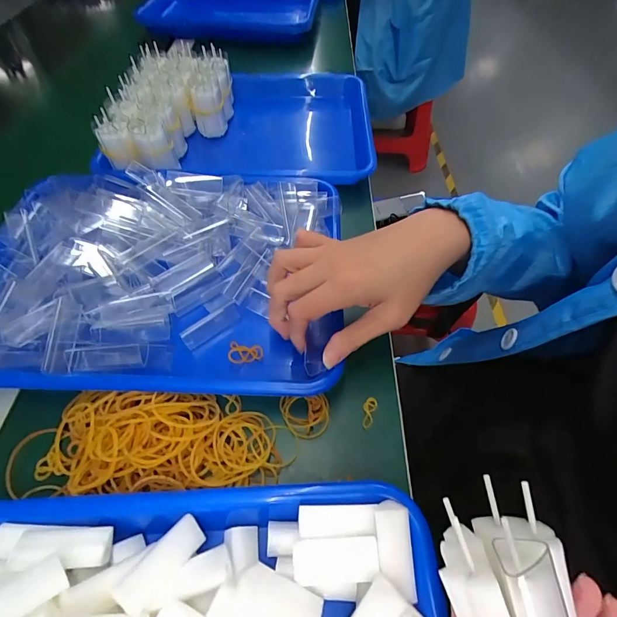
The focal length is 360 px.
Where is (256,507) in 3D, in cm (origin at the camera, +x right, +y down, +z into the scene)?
(-3.1, 11.7, 21.2)

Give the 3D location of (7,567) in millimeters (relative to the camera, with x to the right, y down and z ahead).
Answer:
(-153, 132, 183)

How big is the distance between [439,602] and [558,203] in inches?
13.76

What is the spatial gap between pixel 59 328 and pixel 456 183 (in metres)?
1.71

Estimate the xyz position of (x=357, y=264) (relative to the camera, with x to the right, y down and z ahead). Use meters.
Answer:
(0.033, -0.030, 0.246)

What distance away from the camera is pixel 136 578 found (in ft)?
0.60

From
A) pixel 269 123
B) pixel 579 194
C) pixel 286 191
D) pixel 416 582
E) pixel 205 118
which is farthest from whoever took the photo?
pixel 269 123

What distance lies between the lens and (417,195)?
73.7cm

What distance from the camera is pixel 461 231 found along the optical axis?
0.830ft

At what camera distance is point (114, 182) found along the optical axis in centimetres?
38.0

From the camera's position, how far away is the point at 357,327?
25.9 centimetres

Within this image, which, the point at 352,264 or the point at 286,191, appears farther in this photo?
the point at 286,191

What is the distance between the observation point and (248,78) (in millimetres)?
514

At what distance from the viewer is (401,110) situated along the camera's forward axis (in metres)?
1.45

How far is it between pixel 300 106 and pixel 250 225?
28.7 centimetres

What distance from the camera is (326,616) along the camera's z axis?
0.19 meters

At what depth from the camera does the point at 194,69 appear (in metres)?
0.46

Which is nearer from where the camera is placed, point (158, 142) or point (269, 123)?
point (158, 142)

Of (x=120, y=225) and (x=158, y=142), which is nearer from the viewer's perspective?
(x=120, y=225)

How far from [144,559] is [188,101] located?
46.7cm

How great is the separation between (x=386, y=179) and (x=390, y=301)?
1476mm

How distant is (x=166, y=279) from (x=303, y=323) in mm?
145

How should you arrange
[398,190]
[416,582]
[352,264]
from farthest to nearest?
[398,190] → [352,264] → [416,582]
